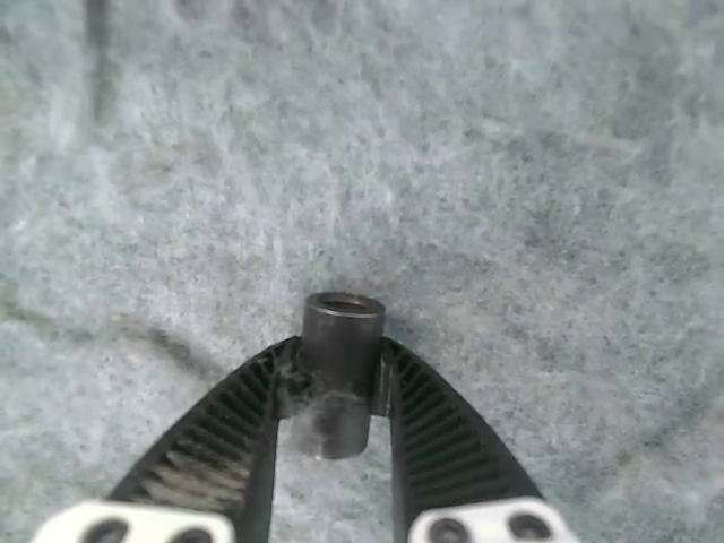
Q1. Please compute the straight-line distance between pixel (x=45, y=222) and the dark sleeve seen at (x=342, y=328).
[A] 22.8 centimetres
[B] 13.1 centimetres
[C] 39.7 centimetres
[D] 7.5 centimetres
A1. [D] 7.5 centimetres

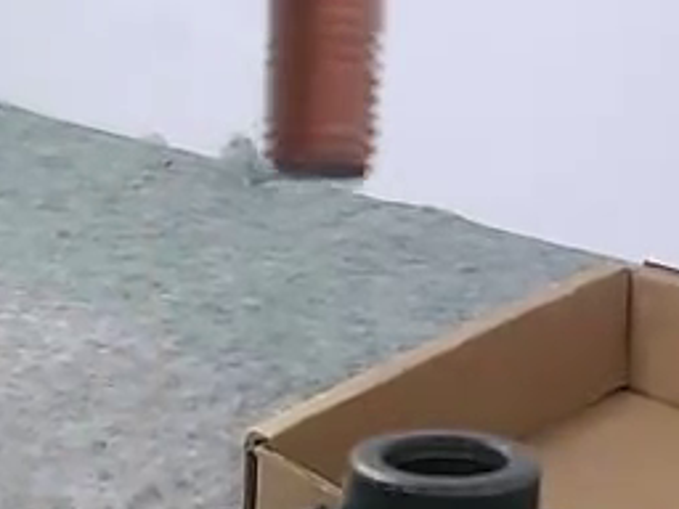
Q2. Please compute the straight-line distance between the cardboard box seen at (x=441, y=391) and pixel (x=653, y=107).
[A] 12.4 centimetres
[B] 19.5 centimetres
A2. [B] 19.5 centimetres

